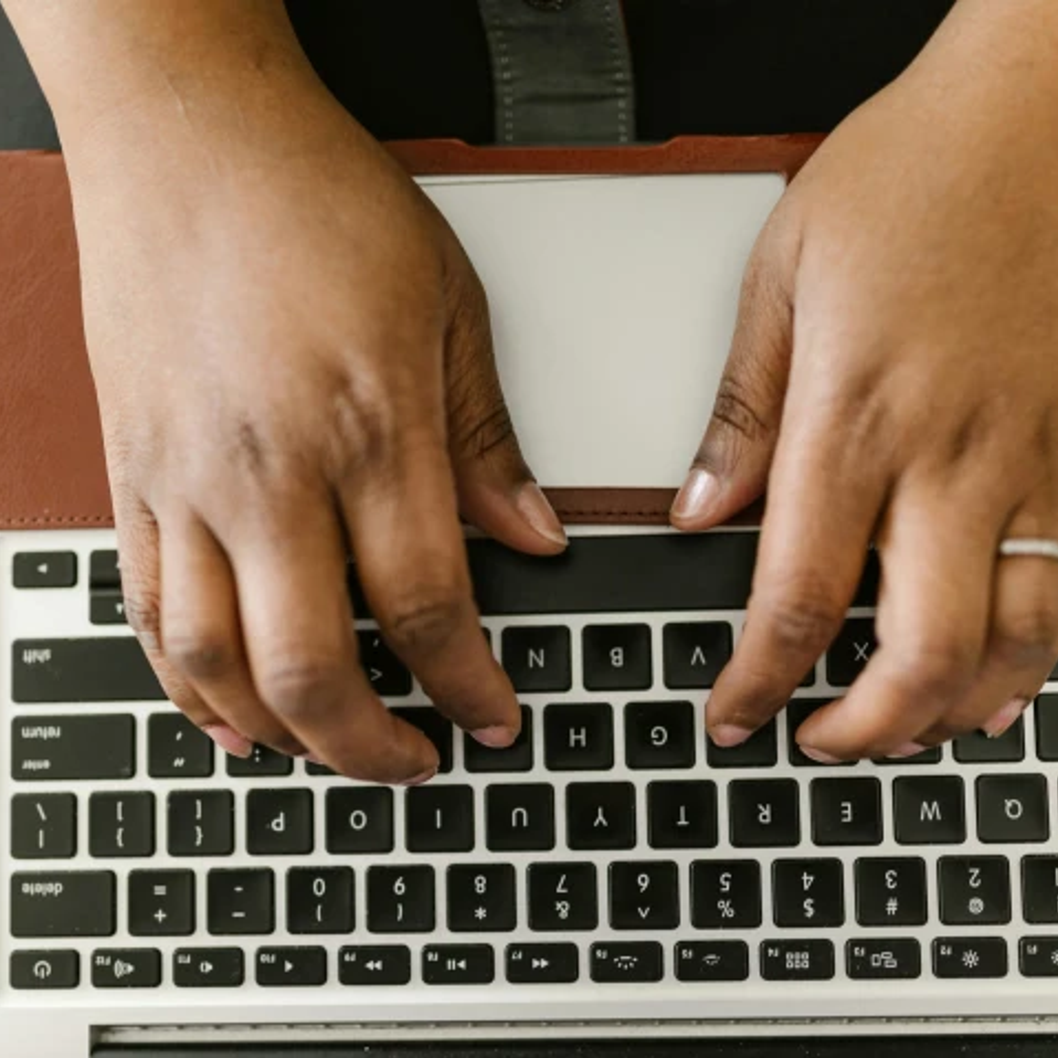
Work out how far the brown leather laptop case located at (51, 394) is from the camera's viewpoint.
Depth: 32.7 cm.
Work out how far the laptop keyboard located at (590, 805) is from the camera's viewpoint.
Depth: 31.6 cm.
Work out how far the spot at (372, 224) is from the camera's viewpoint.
Depth: 28.8 cm.
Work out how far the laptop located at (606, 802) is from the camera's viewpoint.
Depth: 31.6 cm.
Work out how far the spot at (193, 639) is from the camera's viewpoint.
Depth: 28.8 cm.
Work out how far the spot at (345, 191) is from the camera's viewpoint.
Depth: 29.0 cm.
